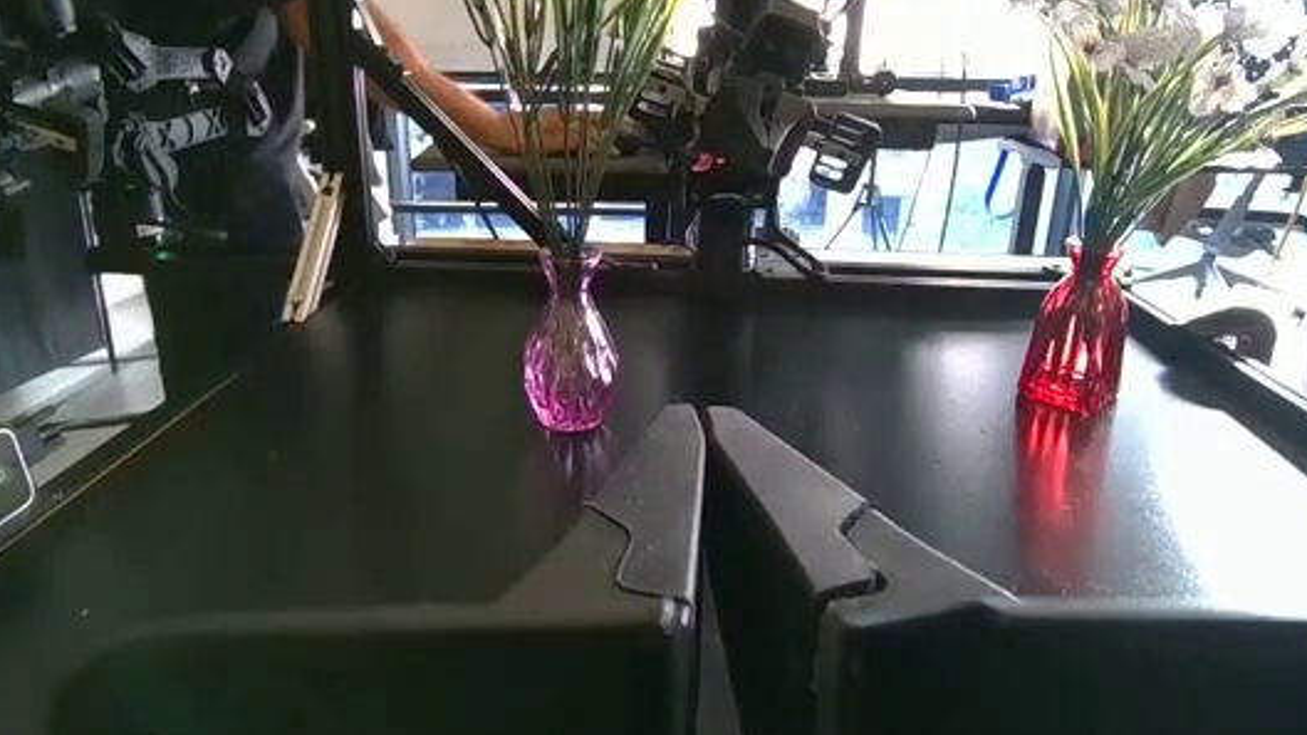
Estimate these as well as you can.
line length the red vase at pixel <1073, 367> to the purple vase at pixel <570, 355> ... 342 mm.
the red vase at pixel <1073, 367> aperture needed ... 57 mm.
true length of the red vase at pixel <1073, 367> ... 111 mm.
